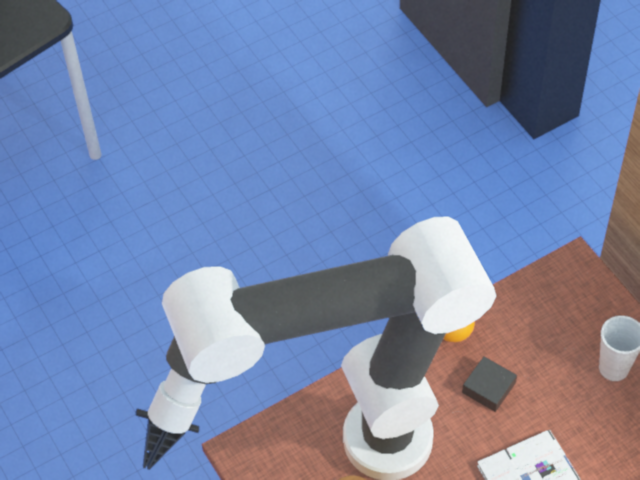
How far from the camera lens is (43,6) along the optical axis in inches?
124.11

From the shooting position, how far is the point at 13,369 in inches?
125.46

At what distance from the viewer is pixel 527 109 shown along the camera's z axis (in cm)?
344.8

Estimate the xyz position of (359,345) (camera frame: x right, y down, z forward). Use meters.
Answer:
(0.058, 0.154, 2.171)

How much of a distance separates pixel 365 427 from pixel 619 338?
442 millimetres

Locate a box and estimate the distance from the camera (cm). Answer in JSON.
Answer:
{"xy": [489, 384], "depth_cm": 235.3}

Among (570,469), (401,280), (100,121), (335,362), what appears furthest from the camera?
(100,121)

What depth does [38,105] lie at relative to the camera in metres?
3.596

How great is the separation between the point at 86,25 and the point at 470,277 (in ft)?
6.762

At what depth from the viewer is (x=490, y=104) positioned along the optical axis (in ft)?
11.645

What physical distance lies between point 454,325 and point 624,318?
1.481ft

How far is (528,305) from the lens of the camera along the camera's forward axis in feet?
8.093

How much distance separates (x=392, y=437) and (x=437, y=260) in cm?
40.5

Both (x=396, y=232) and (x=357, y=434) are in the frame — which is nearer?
(x=357, y=434)

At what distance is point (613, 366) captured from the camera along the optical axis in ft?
7.670

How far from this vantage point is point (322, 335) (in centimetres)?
321.4

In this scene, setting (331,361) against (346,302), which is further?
(331,361)

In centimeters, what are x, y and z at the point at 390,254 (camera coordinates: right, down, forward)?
(9.5, 1.9, 199.7)
